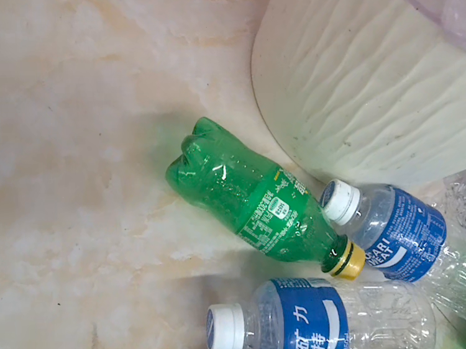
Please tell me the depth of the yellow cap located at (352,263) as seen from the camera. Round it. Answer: about 31 centimetres
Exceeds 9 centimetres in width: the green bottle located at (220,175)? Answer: no
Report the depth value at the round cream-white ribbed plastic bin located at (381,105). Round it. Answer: about 26 centimetres
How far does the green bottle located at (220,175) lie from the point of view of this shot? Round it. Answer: about 30 centimetres
